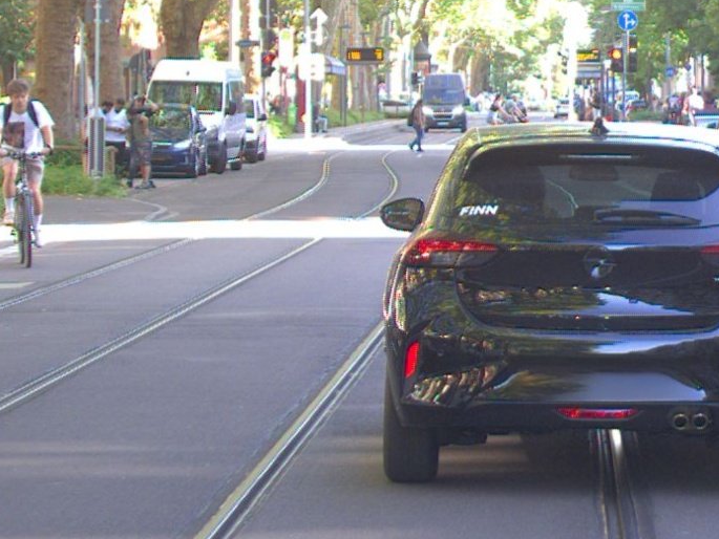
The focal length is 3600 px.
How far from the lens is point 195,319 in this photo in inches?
1006

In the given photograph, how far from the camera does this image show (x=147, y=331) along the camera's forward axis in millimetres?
24148

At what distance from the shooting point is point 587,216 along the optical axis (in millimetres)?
13577

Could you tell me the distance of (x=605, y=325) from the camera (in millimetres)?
13384

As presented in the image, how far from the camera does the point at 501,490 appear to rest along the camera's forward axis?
14.3 metres

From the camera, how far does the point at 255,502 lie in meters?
13.8

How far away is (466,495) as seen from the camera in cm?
1412

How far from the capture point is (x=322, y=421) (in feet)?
57.1

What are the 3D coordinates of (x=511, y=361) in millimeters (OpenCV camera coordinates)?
(566, 340, 13418)

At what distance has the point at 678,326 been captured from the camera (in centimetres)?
1343
